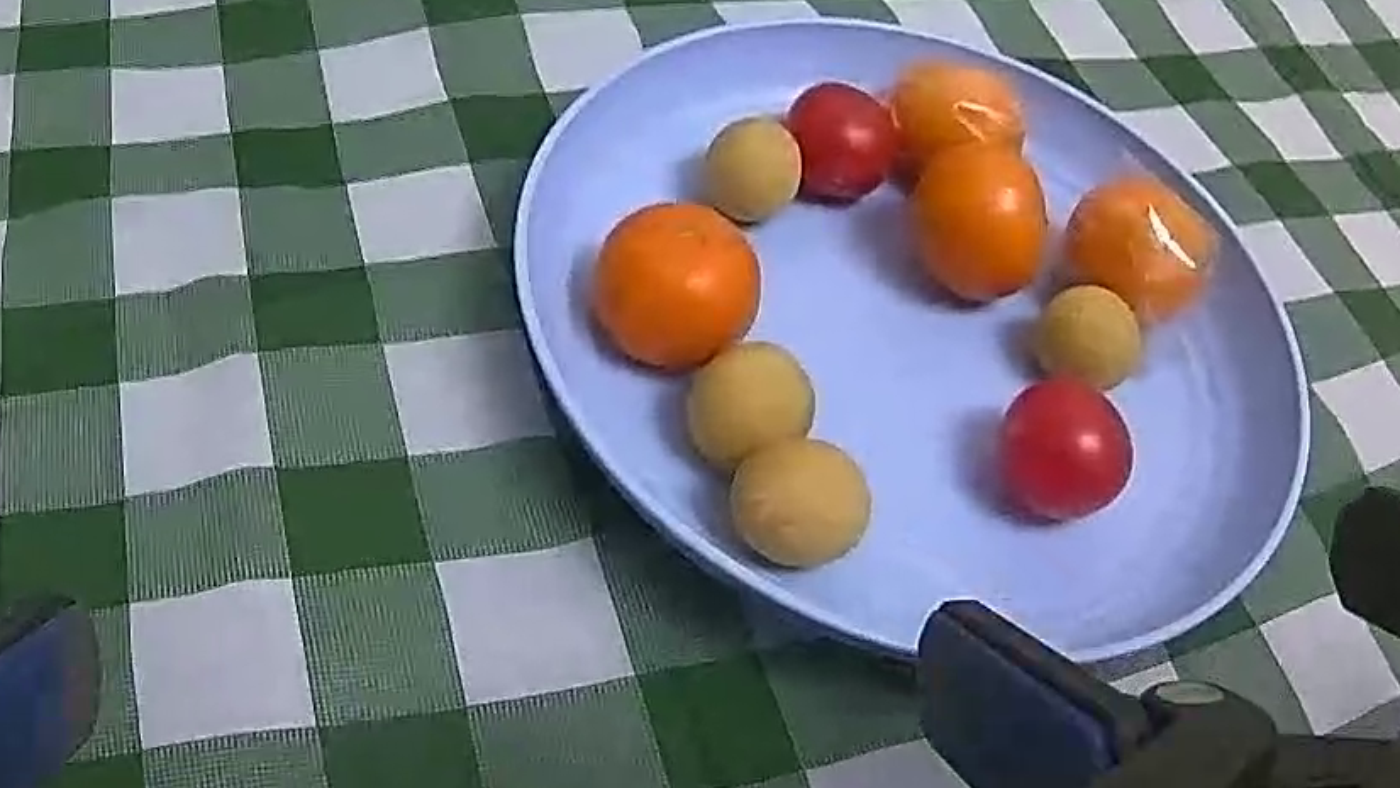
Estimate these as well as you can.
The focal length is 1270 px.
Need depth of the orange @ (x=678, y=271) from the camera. 27.4 centimetres.
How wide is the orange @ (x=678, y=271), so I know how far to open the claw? 3.8 centimetres.
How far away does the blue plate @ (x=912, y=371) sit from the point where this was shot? 29.5 centimetres.
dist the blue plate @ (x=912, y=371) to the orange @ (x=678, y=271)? 6.8 centimetres.
